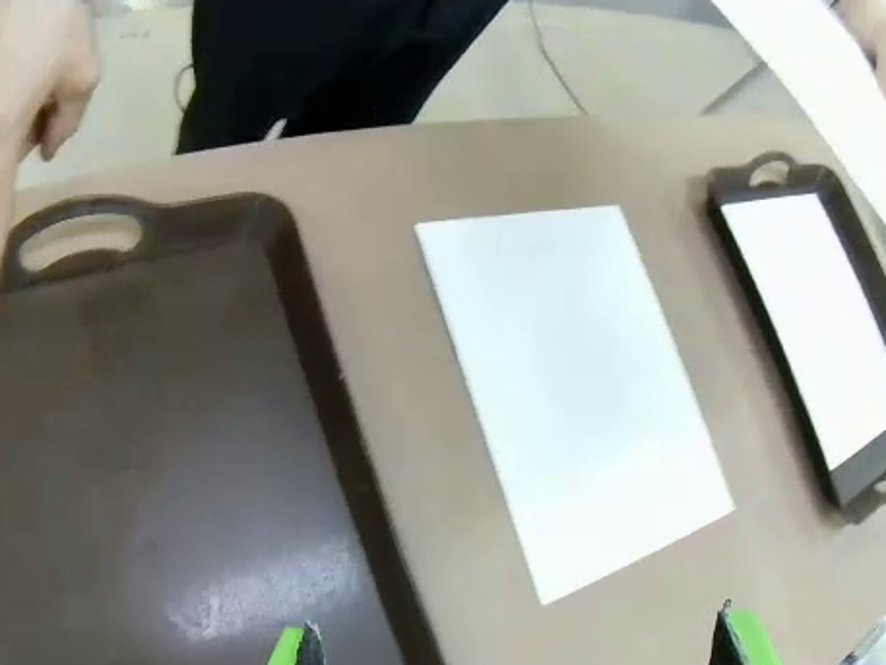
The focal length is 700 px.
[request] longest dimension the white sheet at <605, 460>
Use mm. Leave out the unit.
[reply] 298
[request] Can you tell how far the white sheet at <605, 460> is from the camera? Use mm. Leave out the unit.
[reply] 545
